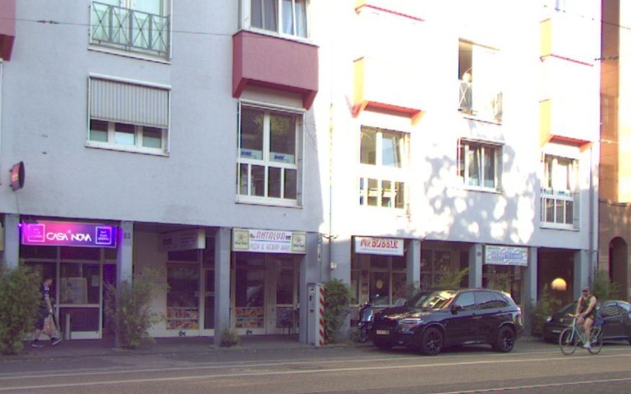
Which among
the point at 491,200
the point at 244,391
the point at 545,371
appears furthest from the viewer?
the point at 491,200

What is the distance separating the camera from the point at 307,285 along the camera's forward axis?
20.1 meters

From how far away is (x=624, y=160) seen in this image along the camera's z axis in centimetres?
3547

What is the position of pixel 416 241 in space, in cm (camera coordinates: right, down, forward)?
(366, 163, 2726)

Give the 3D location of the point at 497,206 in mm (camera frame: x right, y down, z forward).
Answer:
(6068, 346, 25511)

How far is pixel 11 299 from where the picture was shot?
14643 millimetres

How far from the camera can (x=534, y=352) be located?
62.4 ft

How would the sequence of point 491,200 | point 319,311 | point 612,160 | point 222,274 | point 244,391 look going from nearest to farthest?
point 244,391 < point 222,274 < point 319,311 < point 491,200 < point 612,160

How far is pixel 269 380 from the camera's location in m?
11.4

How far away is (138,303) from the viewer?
16739mm

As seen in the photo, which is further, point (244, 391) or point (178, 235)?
point (178, 235)

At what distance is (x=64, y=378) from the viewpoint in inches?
452

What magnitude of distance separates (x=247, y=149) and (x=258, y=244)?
8.30ft

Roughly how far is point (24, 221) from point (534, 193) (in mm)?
18062

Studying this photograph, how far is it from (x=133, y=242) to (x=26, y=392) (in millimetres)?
11151

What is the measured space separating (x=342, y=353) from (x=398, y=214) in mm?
6318

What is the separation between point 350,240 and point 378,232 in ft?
3.39

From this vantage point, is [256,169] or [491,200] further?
[491,200]

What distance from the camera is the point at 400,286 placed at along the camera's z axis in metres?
26.7

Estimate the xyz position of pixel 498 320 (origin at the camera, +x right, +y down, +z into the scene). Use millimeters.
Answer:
(5206, 3457, 21310)

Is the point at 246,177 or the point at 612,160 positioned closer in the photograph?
the point at 246,177

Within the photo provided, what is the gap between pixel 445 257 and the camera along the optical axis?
28.3 metres

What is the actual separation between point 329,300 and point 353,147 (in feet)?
14.8
